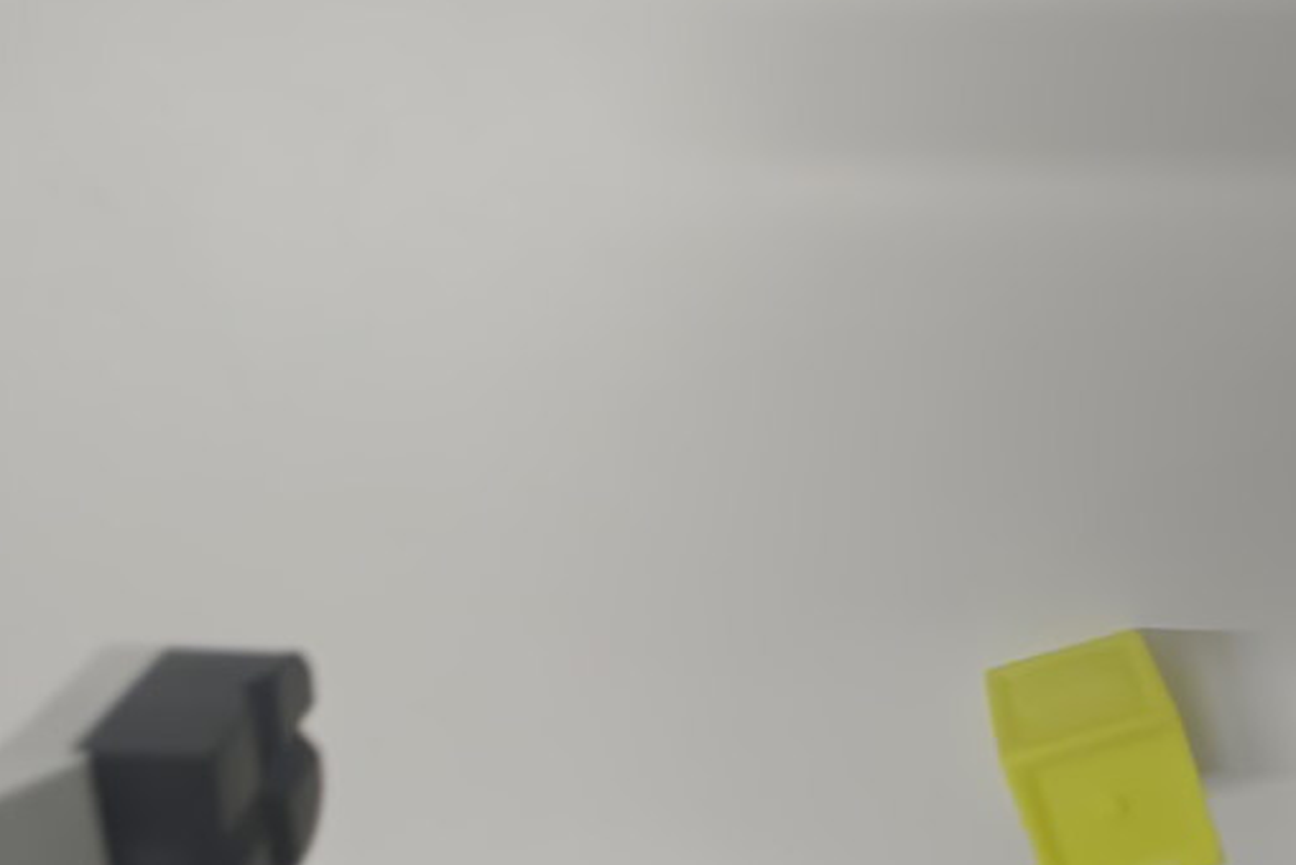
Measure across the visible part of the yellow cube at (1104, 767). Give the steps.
Actual span ~ 5.3 cm
Edges: (1016, 797), (1188, 740)
Span in the image = sqrt((1188 - 1016)**2 + (797 - 740)**2) = 181 px
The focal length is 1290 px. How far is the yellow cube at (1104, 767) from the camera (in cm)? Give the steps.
Distance from the camera = focal length * actual span / span in the image = 1290 * 5.3 / 181 = 37.8 cm
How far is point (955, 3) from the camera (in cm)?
38.8
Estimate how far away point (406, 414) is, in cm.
42.1
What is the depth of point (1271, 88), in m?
0.39
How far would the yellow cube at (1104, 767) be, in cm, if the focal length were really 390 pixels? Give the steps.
Distance from the camera = focal length * actual span / span in the image = 390 * 5.3 / 181 = 11.4 cm
